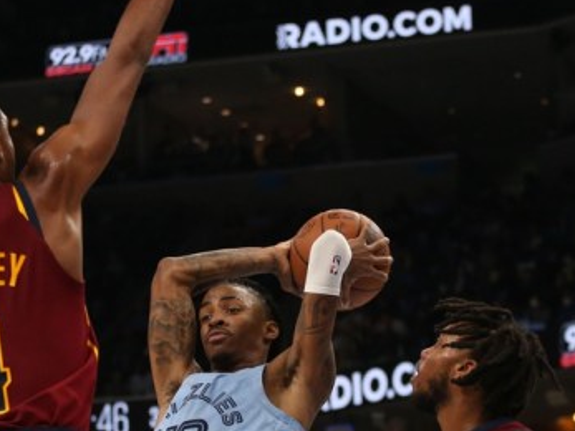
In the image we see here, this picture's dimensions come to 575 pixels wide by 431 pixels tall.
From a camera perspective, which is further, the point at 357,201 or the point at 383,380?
the point at 357,201

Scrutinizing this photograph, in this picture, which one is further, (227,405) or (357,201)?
(357,201)

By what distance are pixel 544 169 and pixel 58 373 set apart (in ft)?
88.9

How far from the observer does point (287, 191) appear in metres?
32.9

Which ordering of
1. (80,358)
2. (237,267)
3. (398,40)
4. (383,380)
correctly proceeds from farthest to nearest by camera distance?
(398,40), (383,380), (237,267), (80,358)

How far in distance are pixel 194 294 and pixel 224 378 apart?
1.83 feet

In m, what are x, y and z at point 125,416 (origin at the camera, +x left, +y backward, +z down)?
(2.43, -27.16, 3.02)

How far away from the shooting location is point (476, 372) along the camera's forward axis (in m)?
5.58

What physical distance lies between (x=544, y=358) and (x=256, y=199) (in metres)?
27.4

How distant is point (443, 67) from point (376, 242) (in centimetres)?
2690

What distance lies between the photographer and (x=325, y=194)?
32.9 m

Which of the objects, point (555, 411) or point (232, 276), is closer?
point (232, 276)

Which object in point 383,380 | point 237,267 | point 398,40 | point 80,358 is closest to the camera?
point 80,358

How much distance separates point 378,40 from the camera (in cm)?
3112

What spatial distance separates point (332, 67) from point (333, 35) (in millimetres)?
1562

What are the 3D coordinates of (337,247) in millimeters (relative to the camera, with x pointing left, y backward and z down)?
(-150, -5530, 98)

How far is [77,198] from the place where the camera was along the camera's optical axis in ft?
14.5

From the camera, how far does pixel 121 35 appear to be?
15.1 ft

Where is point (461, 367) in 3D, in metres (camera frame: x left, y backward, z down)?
(-0.53, -5.61, 0.47)

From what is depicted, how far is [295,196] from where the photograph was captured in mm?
32872

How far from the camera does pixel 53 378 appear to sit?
4.35 metres

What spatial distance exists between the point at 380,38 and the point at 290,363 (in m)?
25.4

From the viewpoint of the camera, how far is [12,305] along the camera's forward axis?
4.33 m
